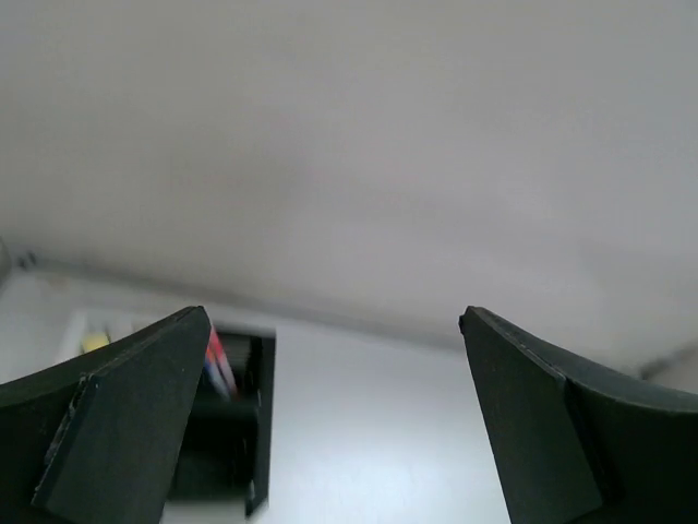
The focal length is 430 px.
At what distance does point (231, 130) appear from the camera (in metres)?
0.455

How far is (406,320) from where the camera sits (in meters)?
0.728

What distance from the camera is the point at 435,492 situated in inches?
23.48

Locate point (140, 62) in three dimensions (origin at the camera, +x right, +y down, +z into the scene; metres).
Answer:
(-0.201, -0.195, 0.401)

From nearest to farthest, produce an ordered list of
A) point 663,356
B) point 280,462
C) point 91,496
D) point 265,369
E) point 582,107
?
point 91,496, point 582,107, point 265,369, point 280,462, point 663,356

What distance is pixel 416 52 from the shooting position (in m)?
0.386

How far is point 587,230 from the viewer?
55.2 cm

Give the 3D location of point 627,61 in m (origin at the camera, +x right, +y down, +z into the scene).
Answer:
(0.251, -0.188, 0.385)

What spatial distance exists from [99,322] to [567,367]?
49.7 centimetres

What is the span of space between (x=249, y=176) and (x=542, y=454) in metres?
0.467

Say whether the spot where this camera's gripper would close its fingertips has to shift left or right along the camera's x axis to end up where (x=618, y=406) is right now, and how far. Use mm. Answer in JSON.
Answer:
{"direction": "right", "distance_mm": 46}

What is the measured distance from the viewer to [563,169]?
48.0cm

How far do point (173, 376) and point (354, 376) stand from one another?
0.568m

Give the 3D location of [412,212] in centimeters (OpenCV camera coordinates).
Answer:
(7.6, -7.0, 53.8)

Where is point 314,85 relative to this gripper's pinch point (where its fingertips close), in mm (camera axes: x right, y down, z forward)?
(-31, -193, 264)

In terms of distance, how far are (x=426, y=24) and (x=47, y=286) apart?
597mm

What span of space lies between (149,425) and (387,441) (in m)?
0.566

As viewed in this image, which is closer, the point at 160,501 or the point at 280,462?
the point at 160,501

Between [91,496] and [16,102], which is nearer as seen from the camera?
[91,496]

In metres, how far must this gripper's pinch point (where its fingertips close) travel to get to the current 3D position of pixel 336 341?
0.556

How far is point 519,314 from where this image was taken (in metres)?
0.705

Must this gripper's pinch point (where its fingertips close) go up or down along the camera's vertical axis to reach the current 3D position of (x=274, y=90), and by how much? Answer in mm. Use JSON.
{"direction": "up", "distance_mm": 191}

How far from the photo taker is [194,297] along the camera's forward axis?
26.49 inches

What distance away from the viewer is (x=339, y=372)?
66.3cm

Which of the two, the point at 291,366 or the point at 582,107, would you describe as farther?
the point at 291,366

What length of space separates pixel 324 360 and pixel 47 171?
0.444m

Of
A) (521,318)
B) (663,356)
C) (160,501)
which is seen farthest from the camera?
(663,356)
